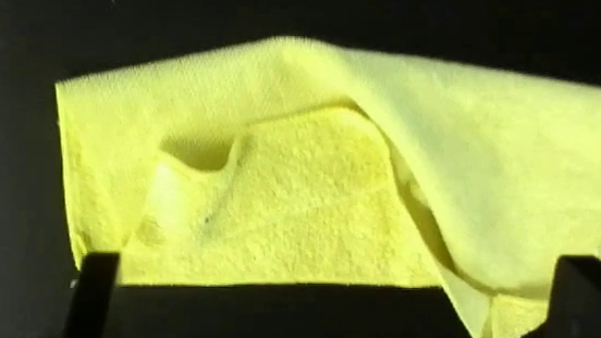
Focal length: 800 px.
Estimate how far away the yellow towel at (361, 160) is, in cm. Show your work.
Physical span ~ 14.6 cm
Opposite edges: (339, 283), (381, 53)
Span in pixels = sqrt((381 - 339)**2 + (283 - 53)**2) = 234 px
Depth = focal length * physical span / span in pixels = 800 * 14.6 / 234 = 49.9 cm
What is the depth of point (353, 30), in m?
0.45
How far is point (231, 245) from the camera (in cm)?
48.1
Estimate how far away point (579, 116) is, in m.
0.46
